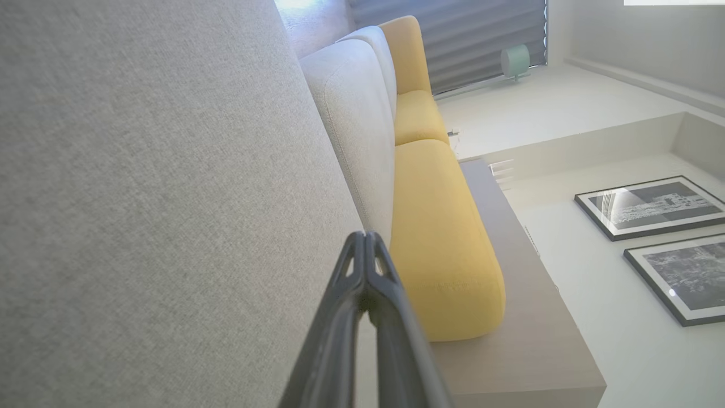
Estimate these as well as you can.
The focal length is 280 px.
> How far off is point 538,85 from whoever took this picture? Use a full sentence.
Point 538,85 lies at roughly 2.79 m from the camera.
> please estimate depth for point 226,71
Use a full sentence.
In camera coordinates, point 226,71 has a depth of 0.21 m.
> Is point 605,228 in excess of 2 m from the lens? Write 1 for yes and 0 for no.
0
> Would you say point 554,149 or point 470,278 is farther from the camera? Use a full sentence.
Seen from the camera, of point 554,149 and point 470,278 the further one is point 554,149.
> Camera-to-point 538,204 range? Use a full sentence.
The distance from the camera to point 538,204 comes out to 1.78 m.
